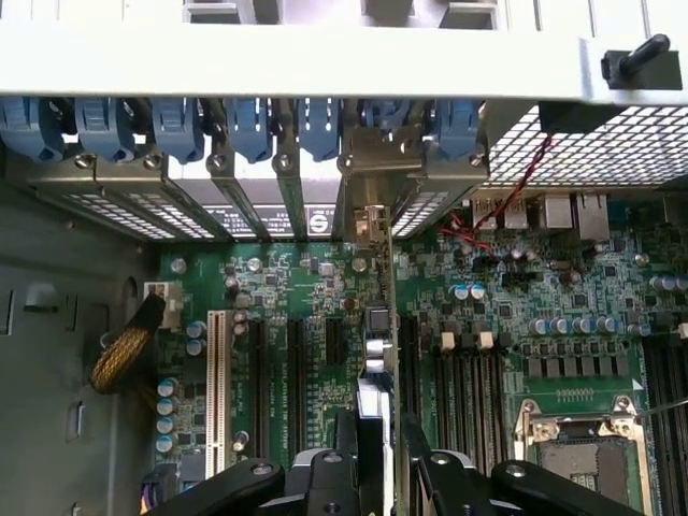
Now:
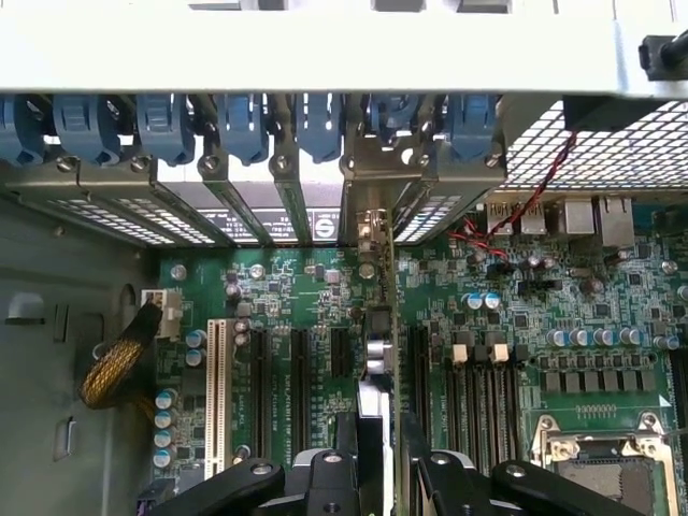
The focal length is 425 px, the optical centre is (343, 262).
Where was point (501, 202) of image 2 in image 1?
[485, 198]
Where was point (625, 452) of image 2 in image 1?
[601, 432]
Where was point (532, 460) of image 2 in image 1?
[516, 442]
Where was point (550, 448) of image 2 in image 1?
[533, 430]
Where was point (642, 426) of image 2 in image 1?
[617, 408]
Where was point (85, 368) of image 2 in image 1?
[94, 355]
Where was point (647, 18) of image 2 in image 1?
[622, 26]
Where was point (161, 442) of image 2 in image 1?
[164, 428]
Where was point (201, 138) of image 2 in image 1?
[209, 137]
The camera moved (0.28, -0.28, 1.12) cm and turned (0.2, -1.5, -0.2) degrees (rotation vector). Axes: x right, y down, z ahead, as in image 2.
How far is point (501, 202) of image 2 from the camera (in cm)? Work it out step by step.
Same point in image 1: (485, 198)
Lens distortion: small
Without the rotation = (485, 198) rotated by (-0.2, 1.5, 0.2) degrees = (498, 199)
Parallax in x = 498 - 501 = -3 px, too small to triangulate
Depth by eye ≈ 22.0 cm
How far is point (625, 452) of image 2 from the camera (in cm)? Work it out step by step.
Same point in image 1: (601, 432)
Lens distortion: small
Without the rotation = (601, 432) rotated by (-0.2, 1.5, 0.2) degrees = (616, 437)
Parallax in y = 437 - 452 = -15 px
Pixels from centre = 437 - 262 = 175 px
Depth = (focal length × move down - pixels from centre × move ahead) / parallax = (425 × (-0.28) - 175 × 1.12) / (-15) = (-119 - 196) / (-15) = -315 / (-15) = 21.0 cm
